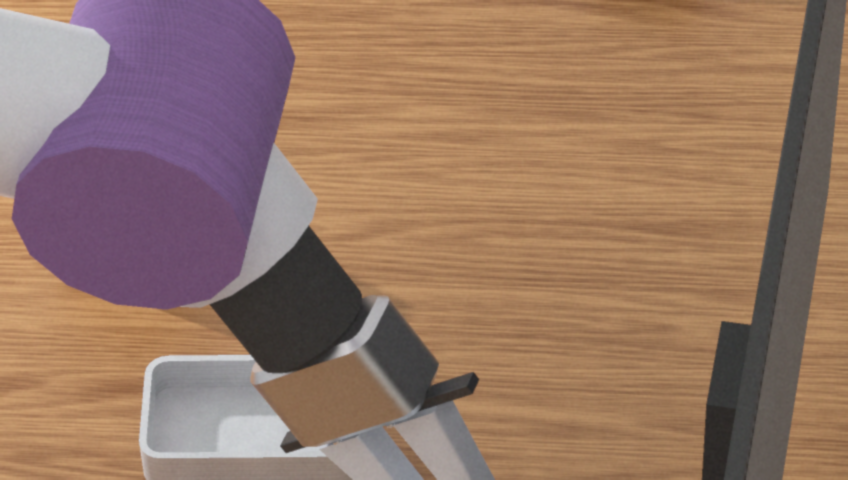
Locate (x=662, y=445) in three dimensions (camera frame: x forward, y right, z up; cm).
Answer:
(194.3, 14.2, -12.3)

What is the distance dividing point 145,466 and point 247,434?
0.067m

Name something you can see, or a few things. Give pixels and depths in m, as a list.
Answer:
- tray (217, 425): 1.958 m

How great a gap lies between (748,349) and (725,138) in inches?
28.67

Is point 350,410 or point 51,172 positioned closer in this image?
point 51,172

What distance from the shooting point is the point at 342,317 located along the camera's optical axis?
1526 millimetres

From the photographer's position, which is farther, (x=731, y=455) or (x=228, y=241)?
(x=228, y=241)

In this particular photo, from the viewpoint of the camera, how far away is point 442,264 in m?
2.043

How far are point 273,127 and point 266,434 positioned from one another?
1.590 ft

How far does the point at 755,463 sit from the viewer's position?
142.9 cm

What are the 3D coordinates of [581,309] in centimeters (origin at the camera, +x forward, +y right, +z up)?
(201.6, 9.8, -4.3)

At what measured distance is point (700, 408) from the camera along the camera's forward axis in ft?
6.433

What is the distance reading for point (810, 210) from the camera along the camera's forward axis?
5.551 ft

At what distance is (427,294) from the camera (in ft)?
6.651

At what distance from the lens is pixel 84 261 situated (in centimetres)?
148.6

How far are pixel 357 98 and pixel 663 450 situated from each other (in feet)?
1.153

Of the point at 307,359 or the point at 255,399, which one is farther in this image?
the point at 255,399

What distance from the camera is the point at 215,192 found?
4.711 feet
